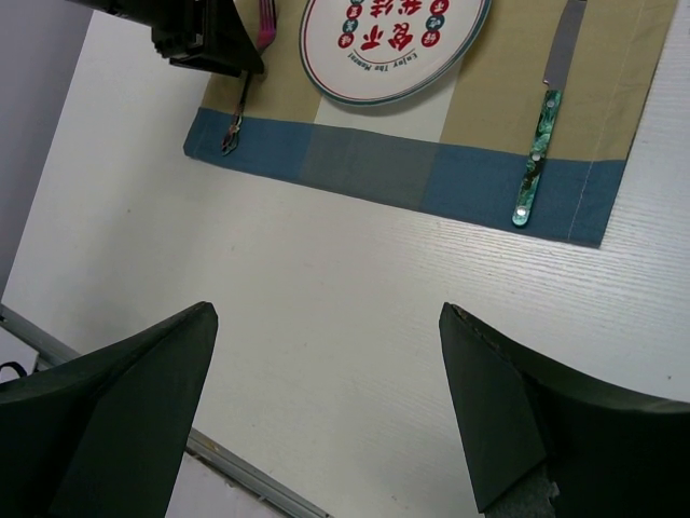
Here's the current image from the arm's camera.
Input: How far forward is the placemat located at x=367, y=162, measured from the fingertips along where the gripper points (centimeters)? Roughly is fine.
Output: Approx. 26 centimeters.
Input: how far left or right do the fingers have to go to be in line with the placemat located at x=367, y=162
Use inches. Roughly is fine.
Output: Should be 1 inch right.
